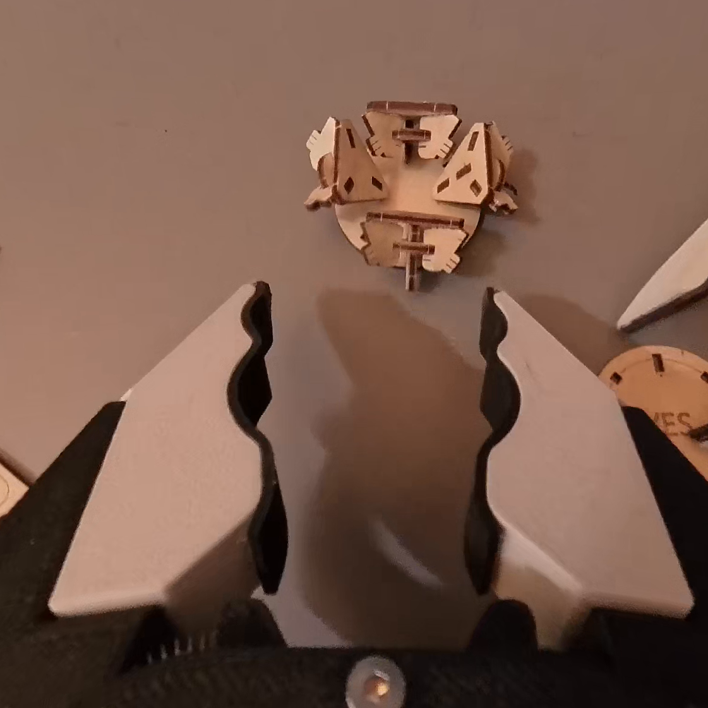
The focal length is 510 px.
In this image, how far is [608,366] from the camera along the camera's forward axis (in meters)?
0.166

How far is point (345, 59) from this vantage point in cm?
20.7

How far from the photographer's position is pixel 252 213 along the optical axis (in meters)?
0.187

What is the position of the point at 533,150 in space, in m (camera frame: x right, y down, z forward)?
(0.072, -0.080, 0.193)

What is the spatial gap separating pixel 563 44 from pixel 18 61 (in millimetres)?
222

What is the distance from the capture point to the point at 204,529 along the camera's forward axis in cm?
7.2

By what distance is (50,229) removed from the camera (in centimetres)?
18.6

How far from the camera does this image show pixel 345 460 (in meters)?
0.160

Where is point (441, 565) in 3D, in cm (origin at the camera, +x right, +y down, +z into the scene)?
(2.7, 6.3, 15.0)

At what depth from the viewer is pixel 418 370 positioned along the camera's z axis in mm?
168

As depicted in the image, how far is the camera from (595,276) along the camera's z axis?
0.177 meters

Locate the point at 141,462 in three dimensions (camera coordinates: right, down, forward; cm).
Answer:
(-3.3, 1.7, 8.3)

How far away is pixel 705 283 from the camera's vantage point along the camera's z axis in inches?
5.50
